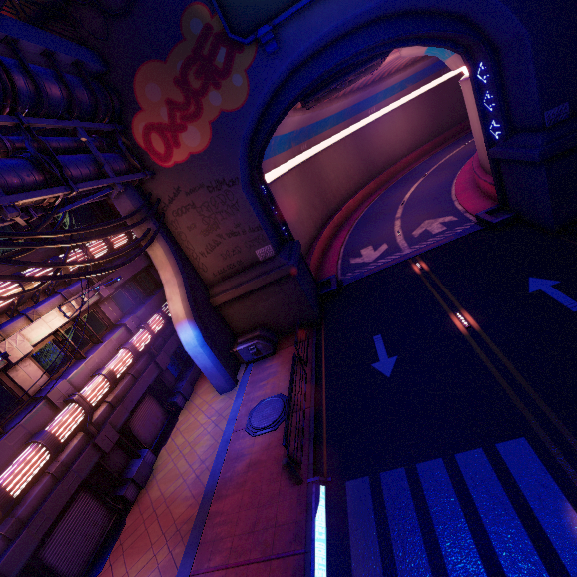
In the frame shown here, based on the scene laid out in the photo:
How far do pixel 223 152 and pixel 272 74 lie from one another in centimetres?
389

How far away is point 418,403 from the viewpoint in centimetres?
1045

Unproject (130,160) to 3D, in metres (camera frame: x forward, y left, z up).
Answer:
(14.80, 7.09, 5.75)

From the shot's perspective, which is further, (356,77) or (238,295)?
(356,77)

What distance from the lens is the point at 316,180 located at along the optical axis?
3378 cm

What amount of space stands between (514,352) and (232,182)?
13833 millimetres

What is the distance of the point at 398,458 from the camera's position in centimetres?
914

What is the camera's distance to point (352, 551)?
25.1ft

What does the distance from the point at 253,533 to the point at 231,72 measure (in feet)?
56.5

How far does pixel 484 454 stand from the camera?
8.10 metres

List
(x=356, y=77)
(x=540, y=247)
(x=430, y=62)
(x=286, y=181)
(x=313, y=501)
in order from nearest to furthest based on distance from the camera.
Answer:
(x=313, y=501) → (x=540, y=247) → (x=356, y=77) → (x=286, y=181) → (x=430, y=62)

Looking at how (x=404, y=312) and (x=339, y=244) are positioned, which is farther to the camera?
(x=339, y=244)

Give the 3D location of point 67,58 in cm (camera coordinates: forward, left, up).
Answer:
(1234, 814, 848)

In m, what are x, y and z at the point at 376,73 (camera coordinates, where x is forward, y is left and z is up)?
(35.51, -9.75, 23.51)

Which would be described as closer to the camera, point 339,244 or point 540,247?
point 540,247

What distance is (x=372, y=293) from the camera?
18.5m

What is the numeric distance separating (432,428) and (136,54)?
18529mm

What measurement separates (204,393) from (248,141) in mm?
13519

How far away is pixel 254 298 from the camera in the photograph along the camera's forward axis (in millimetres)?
18024

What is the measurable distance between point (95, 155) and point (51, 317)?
6.54 meters

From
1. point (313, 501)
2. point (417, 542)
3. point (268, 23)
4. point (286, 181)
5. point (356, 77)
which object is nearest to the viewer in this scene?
point (417, 542)

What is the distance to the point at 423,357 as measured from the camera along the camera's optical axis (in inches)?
479

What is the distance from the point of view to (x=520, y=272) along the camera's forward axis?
13.8 meters
